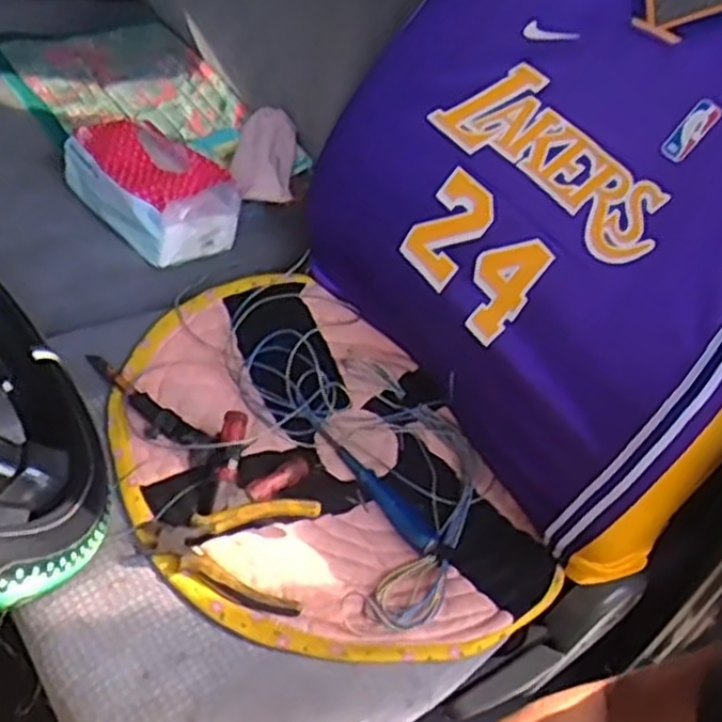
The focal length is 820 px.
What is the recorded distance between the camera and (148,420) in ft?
2.642

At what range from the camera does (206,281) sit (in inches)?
38.31

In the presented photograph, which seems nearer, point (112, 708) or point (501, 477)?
point (112, 708)

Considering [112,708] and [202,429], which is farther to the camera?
[202,429]

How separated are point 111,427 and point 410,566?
0.314m

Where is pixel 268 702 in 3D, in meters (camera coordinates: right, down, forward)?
(-0.072, 0.267, 0.638)

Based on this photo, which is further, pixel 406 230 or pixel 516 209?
pixel 406 230

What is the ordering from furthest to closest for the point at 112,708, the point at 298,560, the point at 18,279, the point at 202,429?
the point at 18,279 → the point at 202,429 → the point at 298,560 → the point at 112,708

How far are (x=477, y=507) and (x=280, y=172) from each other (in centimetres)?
50.7

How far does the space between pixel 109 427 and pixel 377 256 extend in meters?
0.313

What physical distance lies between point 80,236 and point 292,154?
29.4 centimetres

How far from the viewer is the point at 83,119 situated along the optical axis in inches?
46.44

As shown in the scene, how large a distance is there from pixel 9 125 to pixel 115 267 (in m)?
0.322

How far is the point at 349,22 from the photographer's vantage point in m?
0.988

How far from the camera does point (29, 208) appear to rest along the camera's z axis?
0.999 metres

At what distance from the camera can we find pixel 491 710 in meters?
0.773

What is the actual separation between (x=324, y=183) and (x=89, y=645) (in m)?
0.501

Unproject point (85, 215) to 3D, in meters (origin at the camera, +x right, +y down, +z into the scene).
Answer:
(-0.329, -0.174, 1.019)

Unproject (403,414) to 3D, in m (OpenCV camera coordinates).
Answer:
(0.047, 0.060, 0.900)

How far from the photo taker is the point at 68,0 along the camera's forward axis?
4.756ft

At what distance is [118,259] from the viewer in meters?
0.975

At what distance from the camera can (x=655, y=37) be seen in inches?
26.93

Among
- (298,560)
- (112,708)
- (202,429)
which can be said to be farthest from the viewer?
(202,429)
